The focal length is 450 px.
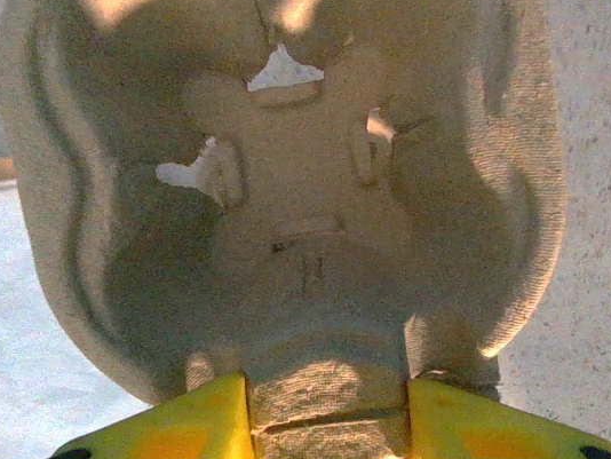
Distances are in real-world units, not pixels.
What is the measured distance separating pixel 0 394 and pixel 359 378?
23.2 cm

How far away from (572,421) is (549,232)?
8.97 inches

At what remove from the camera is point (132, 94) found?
0.328 ft

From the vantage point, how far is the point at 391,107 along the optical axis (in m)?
0.110

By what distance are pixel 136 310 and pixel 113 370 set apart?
1.2cm

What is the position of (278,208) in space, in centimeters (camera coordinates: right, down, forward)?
(-0.7, -0.6, 12.1)

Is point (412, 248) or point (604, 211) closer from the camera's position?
point (412, 248)

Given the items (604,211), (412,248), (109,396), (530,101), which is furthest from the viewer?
(604,211)

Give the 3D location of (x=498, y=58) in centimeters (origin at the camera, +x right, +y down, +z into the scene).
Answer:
(3.8, -3.3, 8.6)

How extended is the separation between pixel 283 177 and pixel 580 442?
8.7 centimetres

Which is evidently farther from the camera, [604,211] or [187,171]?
[604,211]

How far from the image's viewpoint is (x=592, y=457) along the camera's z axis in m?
0.058

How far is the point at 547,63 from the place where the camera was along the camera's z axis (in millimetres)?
83

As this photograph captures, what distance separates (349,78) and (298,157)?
0.024 m

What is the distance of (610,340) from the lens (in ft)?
0.848

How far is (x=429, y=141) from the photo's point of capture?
10.1 centimetres

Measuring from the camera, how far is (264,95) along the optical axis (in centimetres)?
11.7

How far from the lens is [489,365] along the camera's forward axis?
9.2 centimetres

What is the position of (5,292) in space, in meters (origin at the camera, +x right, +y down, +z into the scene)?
(-0.159, 0.033, 0.242)

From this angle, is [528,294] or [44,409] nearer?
[528,294]

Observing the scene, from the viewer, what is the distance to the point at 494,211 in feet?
0.296

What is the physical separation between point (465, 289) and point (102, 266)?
0.074m

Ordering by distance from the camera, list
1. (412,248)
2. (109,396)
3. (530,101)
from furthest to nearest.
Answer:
(109,396) > (412,248) > (530,101)
